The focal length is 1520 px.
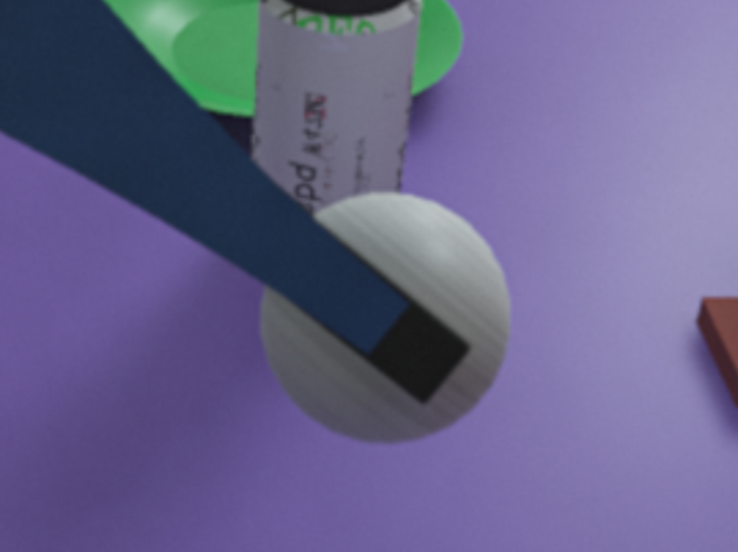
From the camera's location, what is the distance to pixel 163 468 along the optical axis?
0.577 meters

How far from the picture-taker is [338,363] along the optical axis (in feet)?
0.983

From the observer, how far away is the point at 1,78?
0.232 metres

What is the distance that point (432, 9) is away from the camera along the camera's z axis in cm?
85.5

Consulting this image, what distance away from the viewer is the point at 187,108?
0.248 meters

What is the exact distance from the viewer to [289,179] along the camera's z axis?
660 mm

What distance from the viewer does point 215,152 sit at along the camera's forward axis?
0.830 feet
